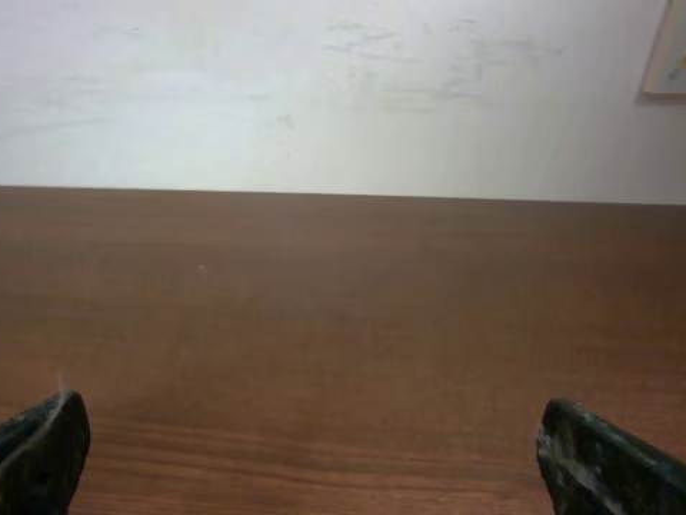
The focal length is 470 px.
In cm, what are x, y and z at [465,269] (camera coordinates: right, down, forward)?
(12.2, 1.2, 47.4)

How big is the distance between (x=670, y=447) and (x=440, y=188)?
0.392 metres

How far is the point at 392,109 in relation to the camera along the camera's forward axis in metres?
0.572

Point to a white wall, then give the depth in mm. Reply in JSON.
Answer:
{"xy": [292, 86], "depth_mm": 559}

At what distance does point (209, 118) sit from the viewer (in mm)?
579

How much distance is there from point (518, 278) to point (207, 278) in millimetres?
303

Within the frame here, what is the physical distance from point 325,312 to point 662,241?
40.5 cm

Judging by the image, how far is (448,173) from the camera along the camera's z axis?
0.611 m

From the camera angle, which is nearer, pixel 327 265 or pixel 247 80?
pixel 327 265

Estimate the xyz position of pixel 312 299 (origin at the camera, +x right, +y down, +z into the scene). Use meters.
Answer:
(-0.028, 0.038, 0.421)

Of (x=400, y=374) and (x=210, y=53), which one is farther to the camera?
(x=210, y=53)

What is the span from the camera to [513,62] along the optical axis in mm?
542

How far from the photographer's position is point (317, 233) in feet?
1.736

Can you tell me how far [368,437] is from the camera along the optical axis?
0.295 meters

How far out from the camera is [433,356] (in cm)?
36.1

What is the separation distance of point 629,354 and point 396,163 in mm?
341

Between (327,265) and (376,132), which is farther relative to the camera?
(376,132)

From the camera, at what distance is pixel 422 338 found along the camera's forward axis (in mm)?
381
